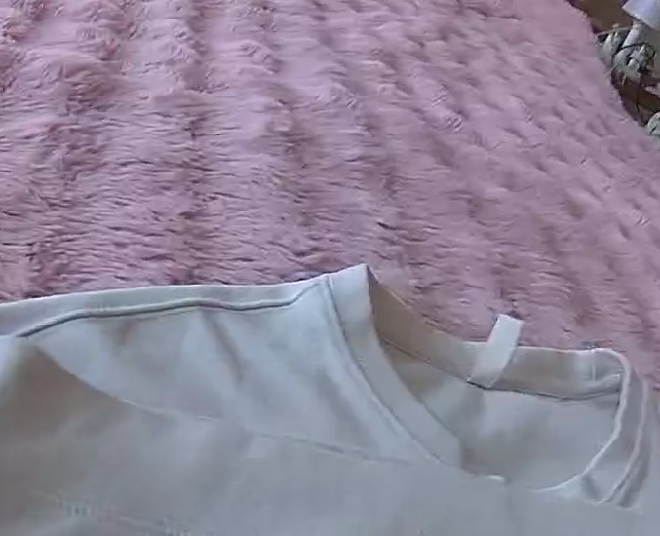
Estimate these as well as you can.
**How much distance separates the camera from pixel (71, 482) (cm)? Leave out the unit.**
20.4

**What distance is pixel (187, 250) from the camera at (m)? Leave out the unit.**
0.346

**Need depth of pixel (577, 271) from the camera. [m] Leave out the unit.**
0.506

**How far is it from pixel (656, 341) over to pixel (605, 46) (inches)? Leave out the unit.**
48.3

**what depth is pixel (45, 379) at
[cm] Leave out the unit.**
22.3

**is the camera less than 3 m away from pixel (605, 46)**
yes

